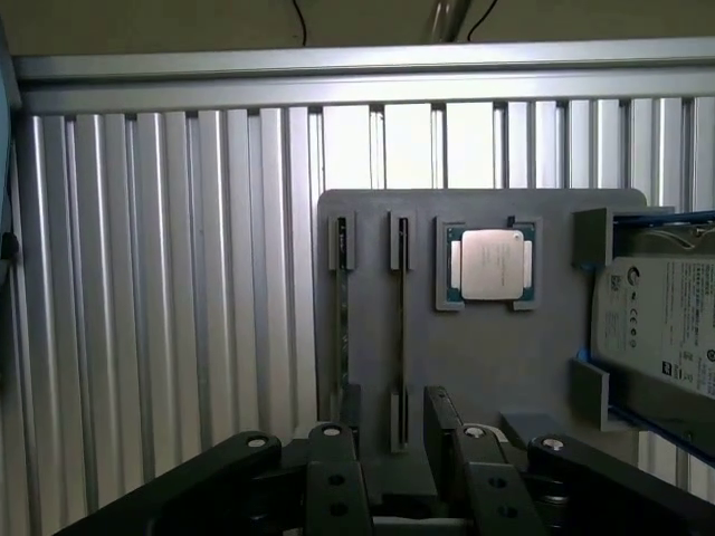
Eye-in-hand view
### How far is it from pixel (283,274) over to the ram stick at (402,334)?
Roughly 8.6 centimeters in a straight line.

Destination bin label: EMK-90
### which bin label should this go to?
EMK-90

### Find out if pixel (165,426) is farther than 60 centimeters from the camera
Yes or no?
No.

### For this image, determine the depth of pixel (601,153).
Somewhere near 28.1 centimeters.

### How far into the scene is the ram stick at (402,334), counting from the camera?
The camera is 27.2 centimeters from the ram stick at (402,334).

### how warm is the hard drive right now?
I can't tell its temperature from a photo.

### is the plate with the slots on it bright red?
No, it's grey.

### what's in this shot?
A dark gripper over a grey fixture holding computer parts, including a processor, thin upright boards and a hard drive, on a ribbed metal surface.

